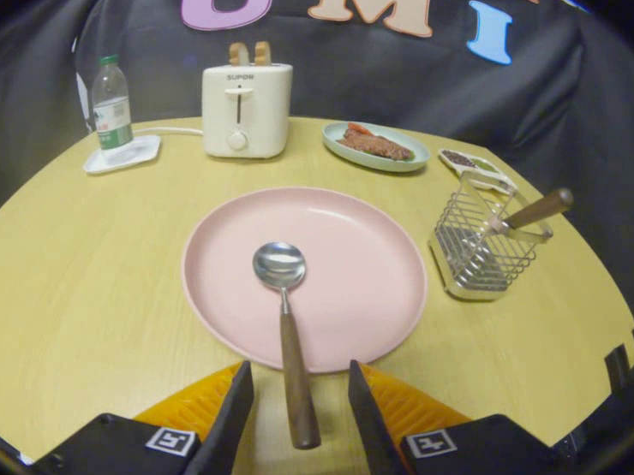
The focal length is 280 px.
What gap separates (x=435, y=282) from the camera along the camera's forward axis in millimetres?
265

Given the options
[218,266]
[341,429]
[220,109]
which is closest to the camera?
[341,429]

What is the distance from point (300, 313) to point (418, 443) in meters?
0.16

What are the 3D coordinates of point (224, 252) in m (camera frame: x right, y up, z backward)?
(-0.084, -0.014, -0.248)

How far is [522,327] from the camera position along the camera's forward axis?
0.743ft

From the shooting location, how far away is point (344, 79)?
26.46 inches

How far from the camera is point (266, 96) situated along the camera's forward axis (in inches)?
13.01

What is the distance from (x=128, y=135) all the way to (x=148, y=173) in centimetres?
10.4

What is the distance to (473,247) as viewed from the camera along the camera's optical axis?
0.736 ft

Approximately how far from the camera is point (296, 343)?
0.515ft

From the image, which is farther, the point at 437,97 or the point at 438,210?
the point at 437,97

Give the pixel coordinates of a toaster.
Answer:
(247, 111)

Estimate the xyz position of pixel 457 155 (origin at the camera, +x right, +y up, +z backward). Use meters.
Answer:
(0.332, 0.229, -0.580)

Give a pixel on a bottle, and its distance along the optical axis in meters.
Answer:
[111,104], 0.296 meters

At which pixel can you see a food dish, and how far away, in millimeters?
(375, 146), 437 millimeters

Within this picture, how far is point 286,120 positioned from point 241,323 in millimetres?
340

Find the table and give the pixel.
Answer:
(58,280)

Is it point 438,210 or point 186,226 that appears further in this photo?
point 438,210

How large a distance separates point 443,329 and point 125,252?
0.32m

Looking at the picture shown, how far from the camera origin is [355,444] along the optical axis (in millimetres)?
130

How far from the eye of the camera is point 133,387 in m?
0.14
